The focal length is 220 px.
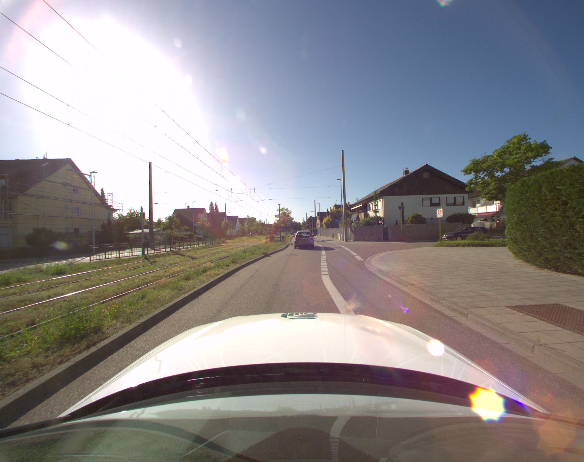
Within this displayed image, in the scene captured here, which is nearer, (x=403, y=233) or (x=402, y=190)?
(x=403, y=233)

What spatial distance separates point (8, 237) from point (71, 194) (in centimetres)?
773

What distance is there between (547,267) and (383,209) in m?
24.6

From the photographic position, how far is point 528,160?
41.2 feet

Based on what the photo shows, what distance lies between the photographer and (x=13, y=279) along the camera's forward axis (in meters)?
7.43

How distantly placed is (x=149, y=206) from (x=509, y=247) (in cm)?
3478

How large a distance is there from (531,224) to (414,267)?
3.37 metres

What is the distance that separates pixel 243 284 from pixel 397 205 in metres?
28.2

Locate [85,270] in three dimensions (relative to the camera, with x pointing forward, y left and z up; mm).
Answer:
(9816, 9438, -1821)

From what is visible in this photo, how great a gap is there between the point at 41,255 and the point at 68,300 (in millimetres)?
23480

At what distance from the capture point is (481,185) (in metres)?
13.9

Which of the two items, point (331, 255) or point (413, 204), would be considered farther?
point (413, 204)

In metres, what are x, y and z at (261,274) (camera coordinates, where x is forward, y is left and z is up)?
(7.80, 1.22, -1.58)

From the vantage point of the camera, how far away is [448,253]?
11.5 meters

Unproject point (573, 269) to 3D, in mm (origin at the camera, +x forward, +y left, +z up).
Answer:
(5525, -7004, -983)

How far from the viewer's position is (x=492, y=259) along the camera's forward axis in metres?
8.65

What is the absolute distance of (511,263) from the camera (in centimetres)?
734

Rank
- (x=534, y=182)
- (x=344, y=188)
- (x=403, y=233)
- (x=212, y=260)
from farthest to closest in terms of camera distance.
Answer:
1. (x=344, y=188)
2. (x=403, y=233)
3. (x=212, y=260)
4. (x=534, y=182)

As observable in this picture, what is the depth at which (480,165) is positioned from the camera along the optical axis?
14.1 metres

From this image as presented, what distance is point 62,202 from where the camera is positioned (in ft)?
90.4

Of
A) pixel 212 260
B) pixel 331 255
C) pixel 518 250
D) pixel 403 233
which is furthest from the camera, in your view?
pixel 403 233

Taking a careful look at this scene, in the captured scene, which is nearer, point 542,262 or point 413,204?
point 542,262

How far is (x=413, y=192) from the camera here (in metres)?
29.5
